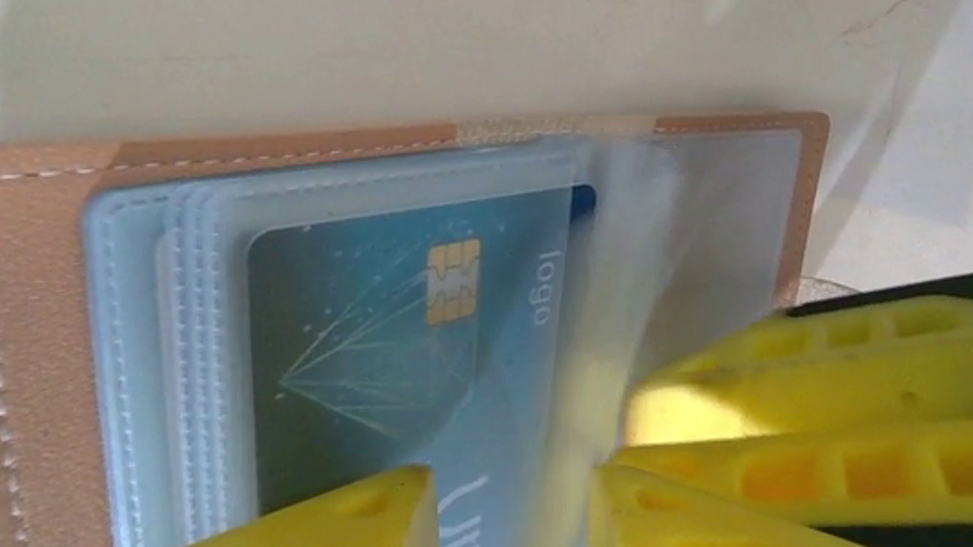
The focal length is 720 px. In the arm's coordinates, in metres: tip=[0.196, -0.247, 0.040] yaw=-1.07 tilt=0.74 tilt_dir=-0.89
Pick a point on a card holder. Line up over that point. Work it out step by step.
Card holder: pixel (117, 454)
Spot straight below the gripper: (451, 456)
Offset right in the picture: about -0.040 m
Offset up in the picture: about 0.016 m
Picture right, in the arm's axes = (cos(yaw), sin(yaw)) = (cos(-1.07), sin(-1.07)) = (0.480, -0.877)
Picture up, in the arm's axes = (-sin(yaw), cos(yaw)) = (0.877, 0.480)
Move = offset right * picture right + offset up * picture up = -0.040 * (0.480, -0.877) + 0.016 * (0.877, 0.480) = (-0.005, 0.043) m
Target = tip + move = (0.196, -0.247) + (-0.005, 0.043) = (0.191, -0.204) m
Length of the move = sqrt((-0.005)^2 + 0.043^2) = 0.043 m
Lined up before moving (within 0.02 m)? 0.043 >= 0.02, so no
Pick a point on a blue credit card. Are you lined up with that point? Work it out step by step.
Blue credit card: pixel (403, 325)
Spot straight below the gripper: (451, 456)
Offset right in the picture: about -0.006 m
Offset up in the picture: about 0.023 m
Picture right, in the arm's axes = (cos(yaw), sin(yaw)) = (cos(-1.07), sin(-1.07)) = (0.480, -0.877)
Picture up, in the arm's axes = (-sin(yaw), cos(yaw)) = (0.877, 0.480)
Move = offset right * picture right + offset up * picture up = -0.006 * (0.480, -0.877) + 0.023 * (0.877, 0.480) = (0.017, 0.016) m
Target = tip + move = (0.196, -0.247) + (0.017, 0.016) = (0.213, -0.231) m
Length of the move = sqrt(0.017^2 + 0.016^2) = 0.023 m
Lined up (within 0.02 m)? 0.023 >= 0.02, so no
